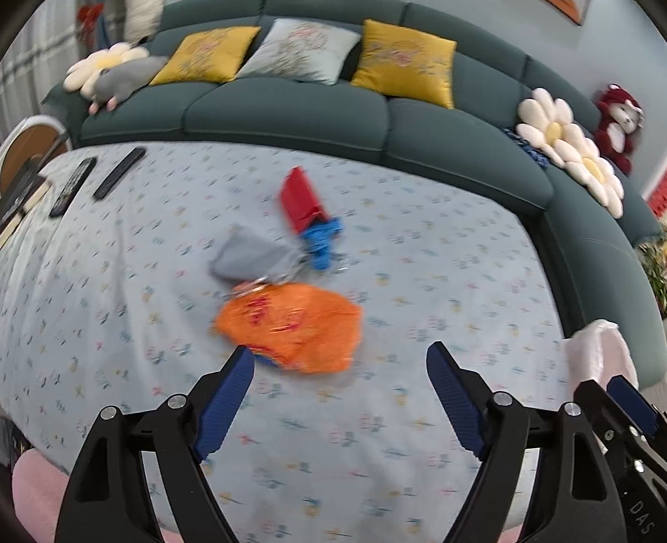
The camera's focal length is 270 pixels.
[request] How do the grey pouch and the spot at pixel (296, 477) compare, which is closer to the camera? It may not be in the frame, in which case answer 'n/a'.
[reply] Out of the grey pouch and the spot at pixel (296, 477), closest to the camera is the spot at pixel (296, 477).
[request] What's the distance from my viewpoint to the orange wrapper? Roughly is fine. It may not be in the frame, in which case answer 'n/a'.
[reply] The orange wrapper lies at roughly 239 millimetres from the camera.
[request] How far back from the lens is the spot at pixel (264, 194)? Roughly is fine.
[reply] From where the picture was taken, the spot at pixel (264, 194) is about 369 millimetres away.
